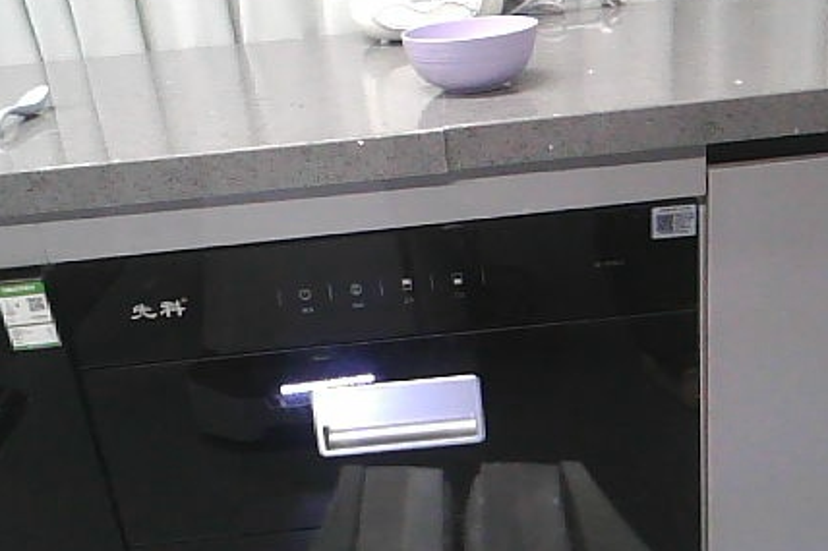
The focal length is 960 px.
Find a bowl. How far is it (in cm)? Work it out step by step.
Location: (467, 55)
Endpoints: (407, 54), (531, 54)
Span in the image = 531 − 407 = 124 px
Actual span ≈ 11.8 cm
Distance = focal length × actual span / span in the image = 960 × 11.8 / 124 = 91.4 cm
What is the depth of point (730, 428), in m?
0.951
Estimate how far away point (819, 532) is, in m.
1.000
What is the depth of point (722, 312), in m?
0.904
